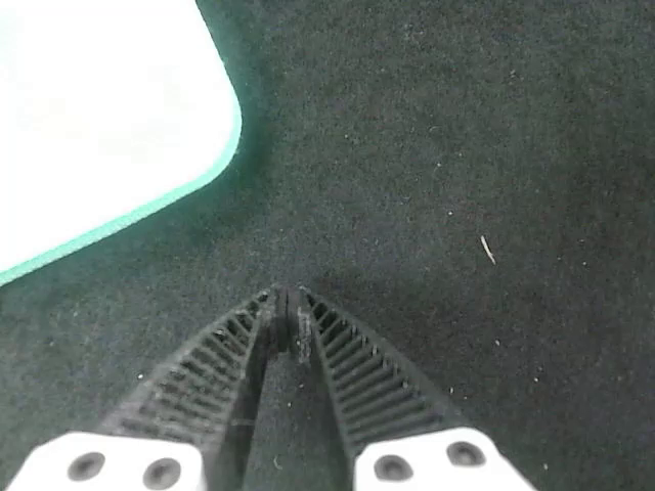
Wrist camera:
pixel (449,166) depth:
147 millimeters
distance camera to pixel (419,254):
143 millimeters
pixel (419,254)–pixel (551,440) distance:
68 millimeters
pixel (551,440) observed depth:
140 millimeters
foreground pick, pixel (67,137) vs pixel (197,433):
pixel (197,433)
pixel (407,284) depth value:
142 millimeters
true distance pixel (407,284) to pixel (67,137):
113 millimeters
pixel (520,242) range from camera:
145 millimeters
